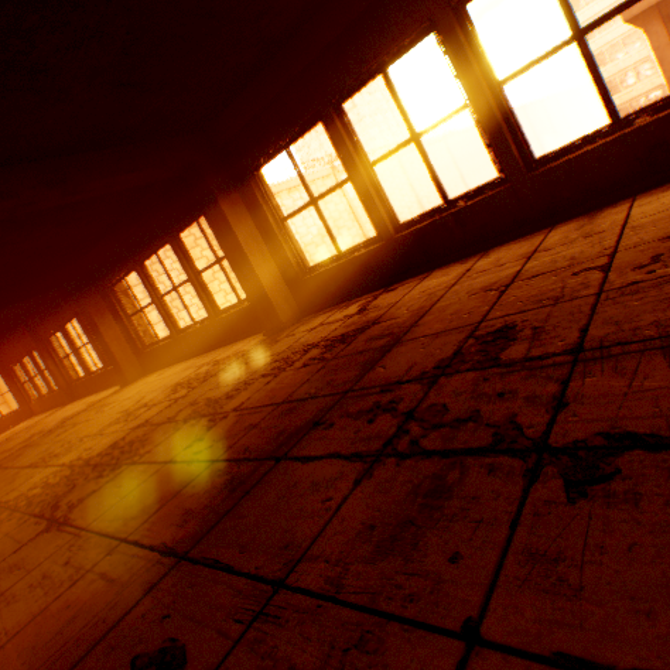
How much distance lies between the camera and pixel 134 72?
3337mm

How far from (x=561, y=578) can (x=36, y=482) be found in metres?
4.68

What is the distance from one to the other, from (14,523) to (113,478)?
88 cm

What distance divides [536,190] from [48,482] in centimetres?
490

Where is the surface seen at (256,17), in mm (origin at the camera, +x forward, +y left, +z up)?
(3504, 653, 2641)

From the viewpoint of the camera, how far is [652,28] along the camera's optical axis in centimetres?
1273

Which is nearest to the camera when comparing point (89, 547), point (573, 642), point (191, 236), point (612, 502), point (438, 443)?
point (573, 642)

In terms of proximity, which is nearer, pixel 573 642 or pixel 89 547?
pixel 573 642

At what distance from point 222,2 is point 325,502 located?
3.45 metres

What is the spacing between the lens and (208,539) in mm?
1670

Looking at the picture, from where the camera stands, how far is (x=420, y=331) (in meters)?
2.81

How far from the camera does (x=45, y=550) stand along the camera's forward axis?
2.35 m

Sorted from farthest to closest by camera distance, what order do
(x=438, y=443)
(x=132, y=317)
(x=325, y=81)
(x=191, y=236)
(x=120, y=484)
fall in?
(x=191, y=236)
(x=132, y=317)
(x=325, y=81)
(x=120, y=484)
(x=438, y=443)

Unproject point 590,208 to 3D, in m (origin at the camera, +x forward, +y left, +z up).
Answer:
(3.62, -1.96, 1.00)

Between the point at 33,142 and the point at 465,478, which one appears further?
the point at 33,142

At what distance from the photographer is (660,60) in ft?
42.5

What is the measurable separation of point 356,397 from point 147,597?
1.19 m

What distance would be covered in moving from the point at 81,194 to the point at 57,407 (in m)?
11.8

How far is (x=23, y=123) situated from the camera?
319 cm

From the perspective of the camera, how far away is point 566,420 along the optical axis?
1356mm

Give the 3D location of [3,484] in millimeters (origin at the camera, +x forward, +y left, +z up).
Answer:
(4999, 3791, -1688)

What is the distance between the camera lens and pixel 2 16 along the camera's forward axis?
217 centimetres

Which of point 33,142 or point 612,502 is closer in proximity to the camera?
point 612,502
